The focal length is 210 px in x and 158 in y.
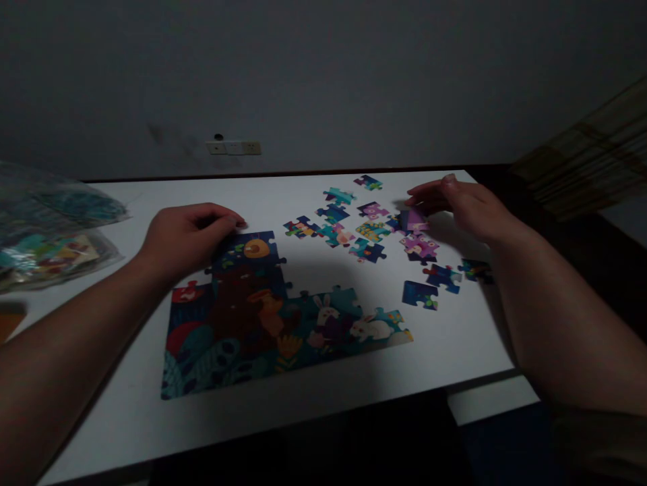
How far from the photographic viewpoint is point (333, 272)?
0.293 metres

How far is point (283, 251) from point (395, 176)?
329mm

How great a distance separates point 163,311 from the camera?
0.241m

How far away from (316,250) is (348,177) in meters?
0.227

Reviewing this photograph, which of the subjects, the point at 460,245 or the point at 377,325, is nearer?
the point at 377,325

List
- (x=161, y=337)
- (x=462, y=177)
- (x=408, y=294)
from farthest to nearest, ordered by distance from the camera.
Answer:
(x=462, y=177), (x=408, y=294), (x=161, y=337)

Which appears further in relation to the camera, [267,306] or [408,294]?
[408,294]

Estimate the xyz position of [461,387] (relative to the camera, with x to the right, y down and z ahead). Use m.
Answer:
(0.296, 0.408, 0.460)

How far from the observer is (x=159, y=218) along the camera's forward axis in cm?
22.2

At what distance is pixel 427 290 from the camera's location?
0.293m

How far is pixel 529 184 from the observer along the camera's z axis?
1.329 metres

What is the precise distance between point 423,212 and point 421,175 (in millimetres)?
199

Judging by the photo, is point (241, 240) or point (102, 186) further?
point (102, 186)

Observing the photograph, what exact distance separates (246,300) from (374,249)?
201 mm

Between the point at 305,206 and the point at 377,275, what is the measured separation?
0.189 meters

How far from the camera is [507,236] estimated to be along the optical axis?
0.247 metres

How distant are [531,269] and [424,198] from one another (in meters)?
0.183

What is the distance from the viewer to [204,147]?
990 millimetres

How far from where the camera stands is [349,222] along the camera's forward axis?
13.75 inches

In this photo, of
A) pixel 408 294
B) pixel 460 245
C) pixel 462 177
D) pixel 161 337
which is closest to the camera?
pixel 161 337

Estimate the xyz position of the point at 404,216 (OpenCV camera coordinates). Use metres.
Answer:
(0.134, -0.058, 0.347)

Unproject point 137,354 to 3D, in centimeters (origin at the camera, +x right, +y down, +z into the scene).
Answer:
(-19.4, 15.4, 21.6)

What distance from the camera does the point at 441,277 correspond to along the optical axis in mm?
309
